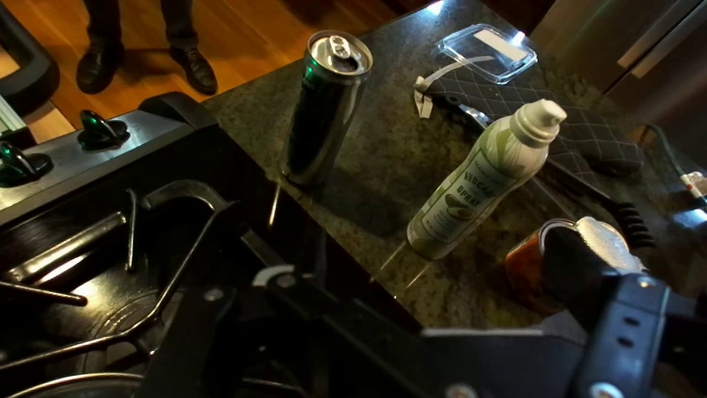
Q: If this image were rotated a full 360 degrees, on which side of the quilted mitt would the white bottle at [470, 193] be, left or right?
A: left
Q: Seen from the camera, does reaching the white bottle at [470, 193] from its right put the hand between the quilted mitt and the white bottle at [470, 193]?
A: yes
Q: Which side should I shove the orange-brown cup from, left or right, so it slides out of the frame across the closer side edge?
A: left
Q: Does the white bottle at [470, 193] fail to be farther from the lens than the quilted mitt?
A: yes
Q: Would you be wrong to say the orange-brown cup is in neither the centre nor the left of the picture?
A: no
